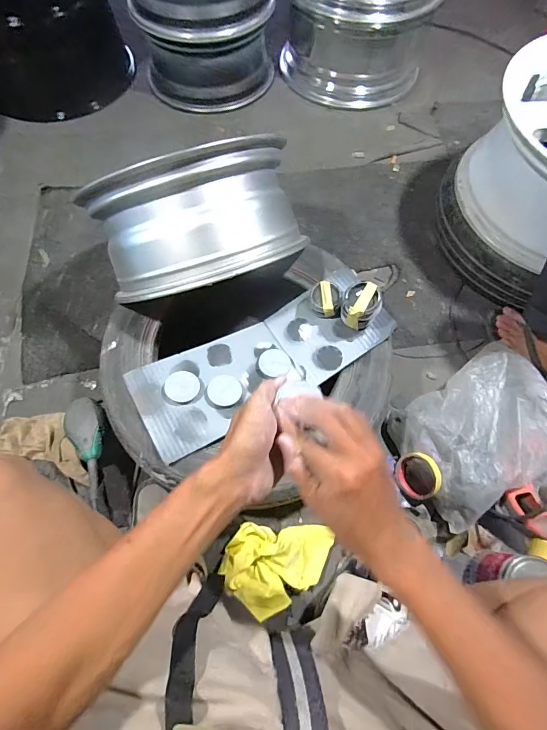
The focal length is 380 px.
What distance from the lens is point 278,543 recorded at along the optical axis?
69.0 centimetres

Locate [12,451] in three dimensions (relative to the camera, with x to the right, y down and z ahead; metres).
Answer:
(-0.530, 0.176, 0.774)

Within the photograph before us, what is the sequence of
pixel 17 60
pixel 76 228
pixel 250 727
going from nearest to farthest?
1. pixel 250 727
2. pixel 76 228
3. pixel 17 60

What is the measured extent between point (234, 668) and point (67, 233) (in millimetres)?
1049

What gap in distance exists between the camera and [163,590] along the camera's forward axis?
1.040ft

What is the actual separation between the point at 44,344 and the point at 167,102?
95.1 cm

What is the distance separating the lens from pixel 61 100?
1262 millimetres

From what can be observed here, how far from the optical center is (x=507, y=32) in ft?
4.480

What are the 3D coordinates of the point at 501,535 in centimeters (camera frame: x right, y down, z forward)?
(44.3, 33.1, 74.2)

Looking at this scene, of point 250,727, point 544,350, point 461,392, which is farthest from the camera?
point 544,350

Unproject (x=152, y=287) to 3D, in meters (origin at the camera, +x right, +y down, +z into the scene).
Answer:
(-0.207, -0.132, 0.652)

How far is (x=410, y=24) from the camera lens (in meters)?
1.106

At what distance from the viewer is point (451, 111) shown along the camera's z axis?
1.180m

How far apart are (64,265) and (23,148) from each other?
42.7cm

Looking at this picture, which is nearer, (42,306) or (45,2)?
(42,306)

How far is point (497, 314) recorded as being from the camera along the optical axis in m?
0.901

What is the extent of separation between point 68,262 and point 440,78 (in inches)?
50.22

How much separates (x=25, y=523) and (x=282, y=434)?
25.0 cm

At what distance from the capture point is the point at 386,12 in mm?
1095

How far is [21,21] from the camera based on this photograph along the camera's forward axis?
1080mm

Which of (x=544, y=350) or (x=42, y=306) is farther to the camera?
(x=42, y=306)

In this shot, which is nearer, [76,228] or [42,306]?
[42,306]

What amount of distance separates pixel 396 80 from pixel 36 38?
1.097 m
